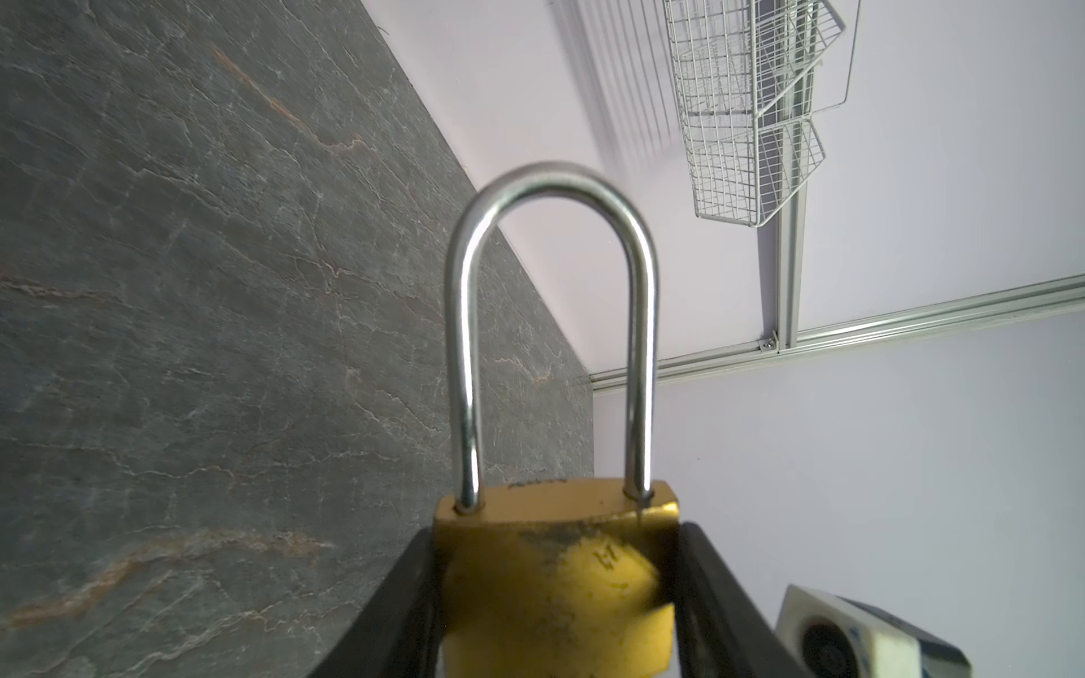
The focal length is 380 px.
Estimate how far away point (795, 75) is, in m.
0.395
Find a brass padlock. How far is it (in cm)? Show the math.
Location: (555, 554)
Endpoints: (451, 420), (651, 420)
Span in pixels = 651 - 451 = 200 px
Real span ≈ 4.4 cm
Distance from the camera = focal length × real span / span in pixels = 380 × 4.4 / 200 = 8.4 cm
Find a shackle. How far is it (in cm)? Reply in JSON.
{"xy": [567, 179], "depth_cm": 7.6}
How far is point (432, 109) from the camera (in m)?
0.440
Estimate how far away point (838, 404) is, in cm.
67.5
